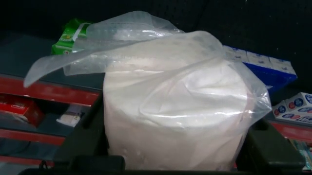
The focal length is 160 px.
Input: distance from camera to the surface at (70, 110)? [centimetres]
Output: Approx. 69.9 centimetres
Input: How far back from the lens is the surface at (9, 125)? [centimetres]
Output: Approx. 64.1 centimetres
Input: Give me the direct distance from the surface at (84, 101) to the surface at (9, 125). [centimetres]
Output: Approx. 50.0 centimetres
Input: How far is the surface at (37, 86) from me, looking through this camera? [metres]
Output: Approx. 0.368 metres
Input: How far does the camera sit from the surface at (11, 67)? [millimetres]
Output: Approx. 376 millimetres
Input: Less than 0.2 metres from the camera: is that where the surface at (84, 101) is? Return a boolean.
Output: False
